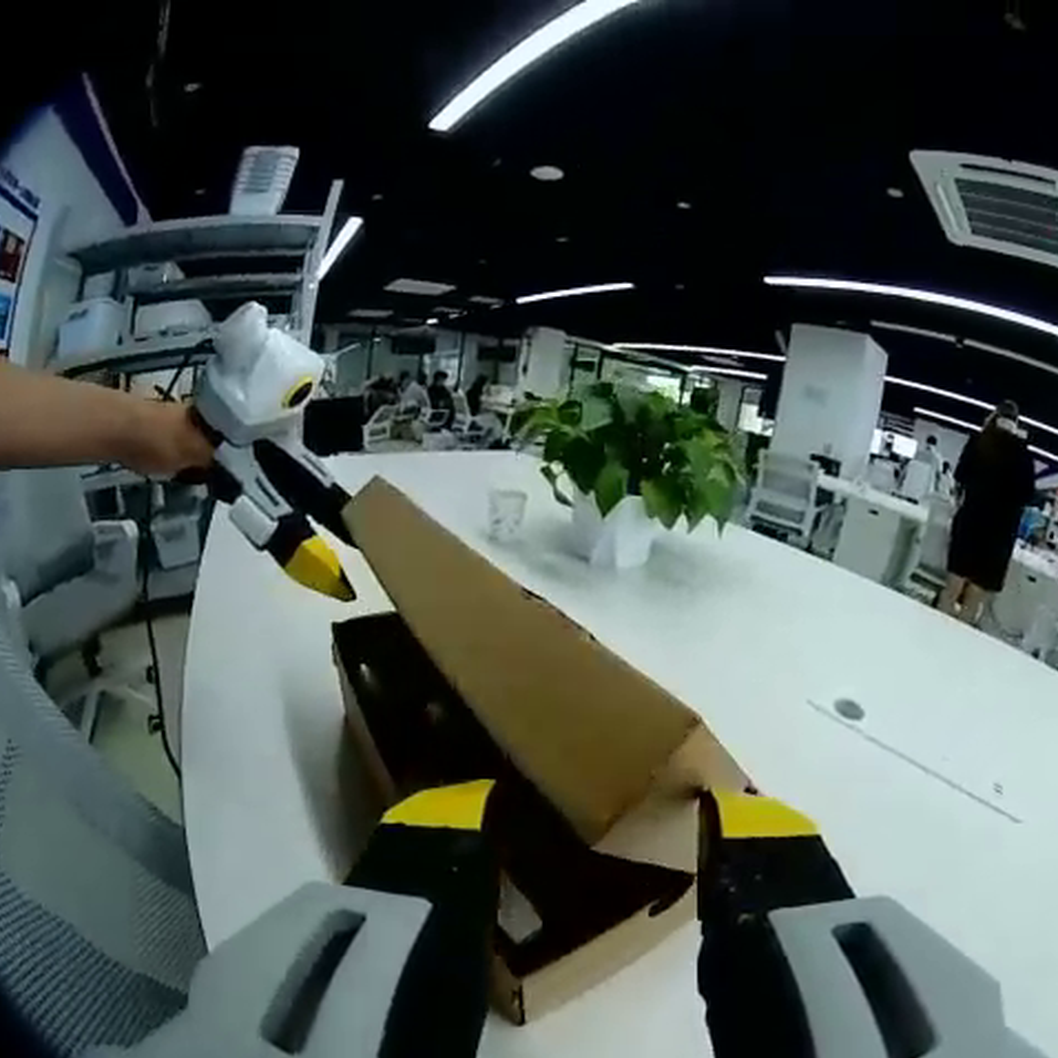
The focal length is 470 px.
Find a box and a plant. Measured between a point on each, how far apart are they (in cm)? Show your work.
Box: at (472, 685), depth ≈ 12.7 cm
Plant: at (625, 441), depth ≈ 64.7 cm
Offset in the image plane ≈ 22.7 cm
Depth offset = 64.7 - 12.7 = 52.0 cm
Distance = √(offset in the image plane² + depth offset²) = √(22.7² + 52.0²) = 56.7 cm
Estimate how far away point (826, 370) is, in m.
4.673
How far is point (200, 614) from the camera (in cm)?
41.9
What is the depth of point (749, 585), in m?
0.790
